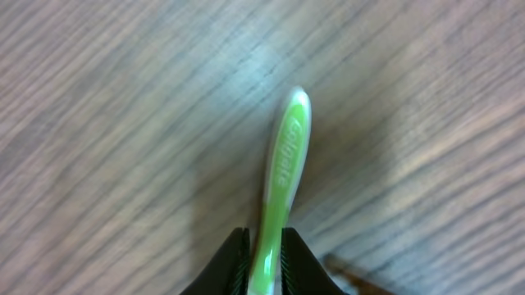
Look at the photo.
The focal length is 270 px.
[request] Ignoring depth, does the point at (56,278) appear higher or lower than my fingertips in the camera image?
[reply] The point at (56,278) is lower in the camera image.
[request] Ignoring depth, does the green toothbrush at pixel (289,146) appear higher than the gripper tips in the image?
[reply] Yes.
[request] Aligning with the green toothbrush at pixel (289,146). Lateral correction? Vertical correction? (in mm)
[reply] Move the gripper 12 mm to the right and 25 mm up.
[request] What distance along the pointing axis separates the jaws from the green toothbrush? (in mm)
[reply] Looks like 30 mm.
